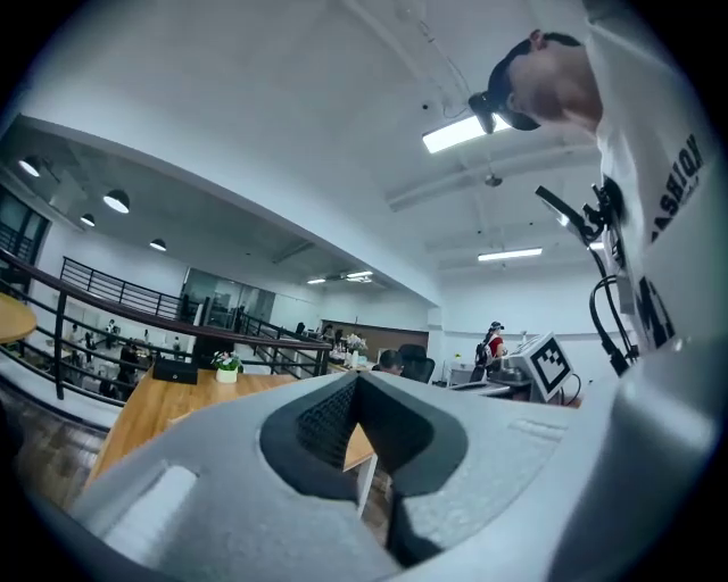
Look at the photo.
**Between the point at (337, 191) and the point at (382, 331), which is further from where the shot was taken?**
the point at (382, 331)

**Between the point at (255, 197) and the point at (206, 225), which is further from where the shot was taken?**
the point at (206, 225)

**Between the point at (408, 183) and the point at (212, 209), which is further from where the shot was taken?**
the point at (212, 209)

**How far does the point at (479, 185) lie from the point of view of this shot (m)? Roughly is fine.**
2.1 m

